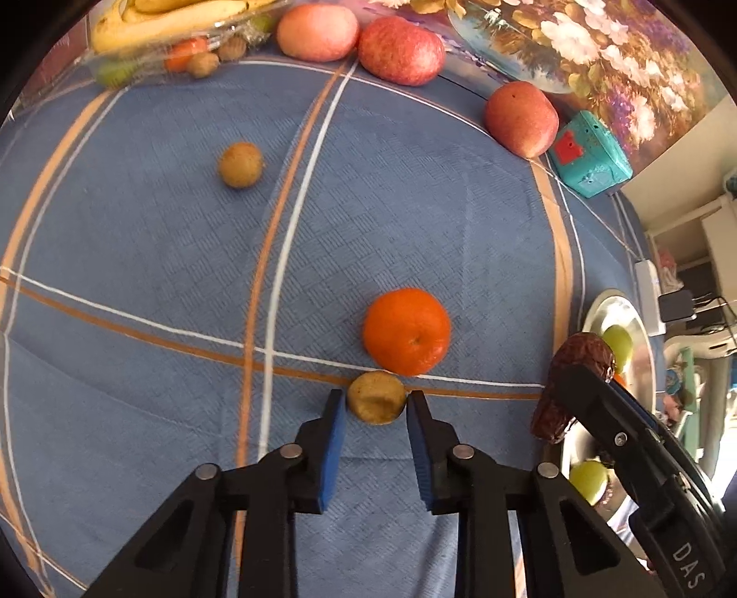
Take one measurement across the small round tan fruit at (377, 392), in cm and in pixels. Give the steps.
Actual size ≈ 2.5 cm
Opposite edges: (367, 424), (384, 372)
Apparent size = √((384 − 367)² + (424 − 372)²) = 55 px
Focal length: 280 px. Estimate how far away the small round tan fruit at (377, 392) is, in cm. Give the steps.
Depth = focal length × actual size ÷ apparent size = 280 × 2.5 ÷ 55 = 12.7 cm
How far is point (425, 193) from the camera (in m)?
0.160
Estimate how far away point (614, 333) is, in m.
0.187
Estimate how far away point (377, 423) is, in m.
0.121
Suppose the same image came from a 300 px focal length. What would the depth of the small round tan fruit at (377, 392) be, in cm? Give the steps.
Depth = focal length × actual size ÷ apparent size = 300 × 2.5 ÷ 55 = 13.6 cm
